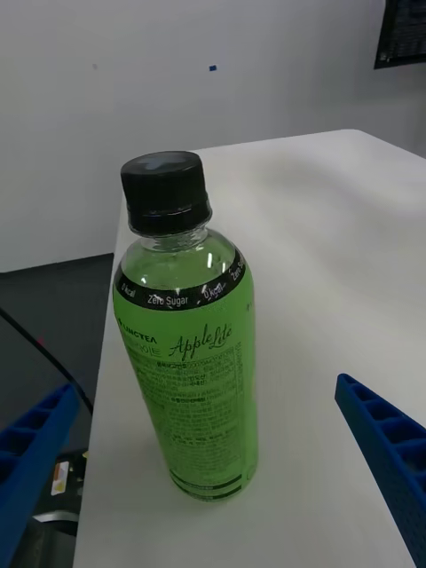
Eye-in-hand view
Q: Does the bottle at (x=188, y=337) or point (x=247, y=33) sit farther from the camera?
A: Point (x=247, y=33).
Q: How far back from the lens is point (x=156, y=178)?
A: 11.4 cm.
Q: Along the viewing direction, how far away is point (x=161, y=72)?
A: 145.9 cm.
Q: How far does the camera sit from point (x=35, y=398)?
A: 119.6 cm.
